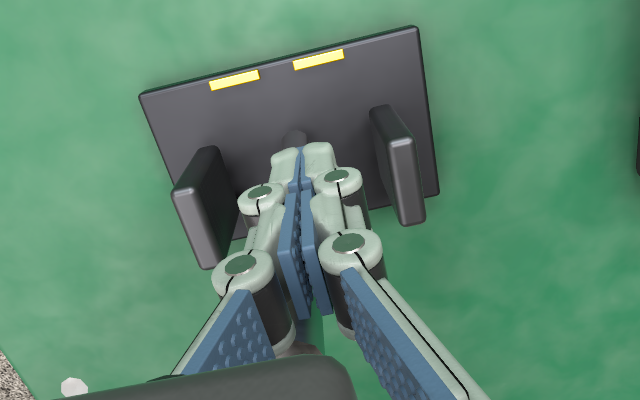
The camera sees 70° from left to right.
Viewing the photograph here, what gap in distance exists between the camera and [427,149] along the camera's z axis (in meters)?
0.29

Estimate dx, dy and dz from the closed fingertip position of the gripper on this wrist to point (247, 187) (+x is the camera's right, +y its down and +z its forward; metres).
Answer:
(-0.042, -0.005, 0.124)

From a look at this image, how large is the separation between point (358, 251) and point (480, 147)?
0.22 meters

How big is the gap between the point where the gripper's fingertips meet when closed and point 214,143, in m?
0.13

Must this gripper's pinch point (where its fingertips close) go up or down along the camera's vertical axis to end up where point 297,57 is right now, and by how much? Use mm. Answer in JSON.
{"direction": "up", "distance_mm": 79}

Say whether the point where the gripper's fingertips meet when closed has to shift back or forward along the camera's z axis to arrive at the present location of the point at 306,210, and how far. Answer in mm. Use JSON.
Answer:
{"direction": "back", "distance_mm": 38}

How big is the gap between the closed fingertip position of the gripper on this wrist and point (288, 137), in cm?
10.0

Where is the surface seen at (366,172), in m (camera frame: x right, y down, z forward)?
(0.030, -0.018, 0.295)

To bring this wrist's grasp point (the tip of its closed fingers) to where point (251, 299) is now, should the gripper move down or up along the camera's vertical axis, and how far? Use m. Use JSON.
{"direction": "down", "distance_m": 0.026}

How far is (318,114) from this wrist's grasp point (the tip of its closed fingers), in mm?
116

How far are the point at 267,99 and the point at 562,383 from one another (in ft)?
1.17

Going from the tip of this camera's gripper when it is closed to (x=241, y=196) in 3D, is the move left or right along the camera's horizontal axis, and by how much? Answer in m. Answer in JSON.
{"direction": "left", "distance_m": 0.021}

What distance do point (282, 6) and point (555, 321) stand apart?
31.9cm

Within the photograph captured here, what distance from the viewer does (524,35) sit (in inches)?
10.83

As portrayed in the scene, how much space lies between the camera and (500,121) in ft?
0.98

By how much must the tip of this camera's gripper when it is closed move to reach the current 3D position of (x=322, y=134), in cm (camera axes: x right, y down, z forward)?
(0.6, -3.8, 11.1)

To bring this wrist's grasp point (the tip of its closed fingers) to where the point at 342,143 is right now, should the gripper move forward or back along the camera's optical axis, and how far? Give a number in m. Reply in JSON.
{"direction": "forward", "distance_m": 0.114}

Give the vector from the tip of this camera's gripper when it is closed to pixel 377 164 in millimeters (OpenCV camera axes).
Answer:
(42, -20, 120)

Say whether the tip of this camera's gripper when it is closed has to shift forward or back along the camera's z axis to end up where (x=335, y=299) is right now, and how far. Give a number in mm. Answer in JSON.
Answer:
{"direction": "back", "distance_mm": 58}

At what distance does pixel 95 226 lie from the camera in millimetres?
320
